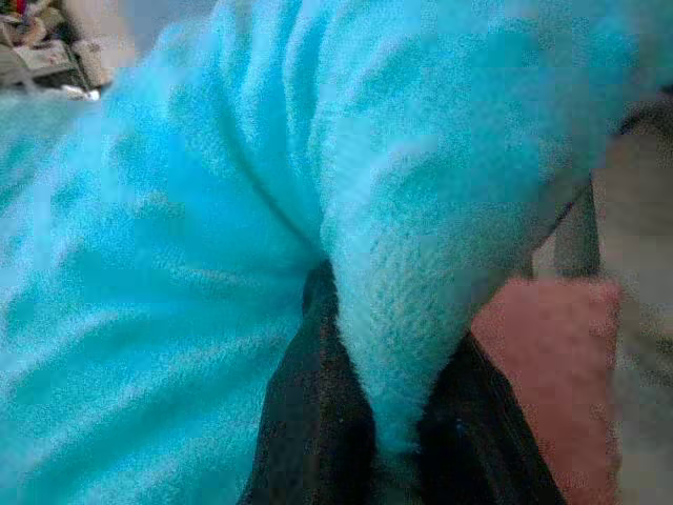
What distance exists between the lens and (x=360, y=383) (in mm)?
61

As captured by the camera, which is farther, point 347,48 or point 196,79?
point 196,79

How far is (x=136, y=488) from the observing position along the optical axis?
79 mm

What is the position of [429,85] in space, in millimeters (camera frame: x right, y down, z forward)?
(14, -24, 64)

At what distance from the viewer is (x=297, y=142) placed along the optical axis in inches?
3.59

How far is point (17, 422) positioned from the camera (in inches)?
3.61

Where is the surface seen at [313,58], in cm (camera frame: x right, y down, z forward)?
(-0.4, -3.7, 8.4)

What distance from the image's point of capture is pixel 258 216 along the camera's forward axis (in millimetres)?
101

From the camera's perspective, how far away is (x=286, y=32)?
0.09 meters

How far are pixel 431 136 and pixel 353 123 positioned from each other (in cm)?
1.5

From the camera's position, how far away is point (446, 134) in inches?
2.42

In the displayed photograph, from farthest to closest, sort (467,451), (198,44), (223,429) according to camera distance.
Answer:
(198,44), (223,429), (467,451)

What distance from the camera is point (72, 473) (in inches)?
3.30

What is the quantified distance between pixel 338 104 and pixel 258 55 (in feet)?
0.11

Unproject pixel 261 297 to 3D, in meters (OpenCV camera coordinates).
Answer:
(-0.018, 0.012, 0.101)

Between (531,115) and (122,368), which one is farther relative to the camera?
(122,368)

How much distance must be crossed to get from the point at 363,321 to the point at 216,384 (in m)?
0.04

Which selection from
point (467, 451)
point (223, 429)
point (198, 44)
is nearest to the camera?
point (467, 451)

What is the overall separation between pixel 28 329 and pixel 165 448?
47 mm

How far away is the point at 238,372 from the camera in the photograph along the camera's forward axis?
0.297 ft

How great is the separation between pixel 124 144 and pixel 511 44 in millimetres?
88

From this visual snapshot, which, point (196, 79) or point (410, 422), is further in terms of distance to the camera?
point (196, 79)

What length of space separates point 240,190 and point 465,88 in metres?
0.06
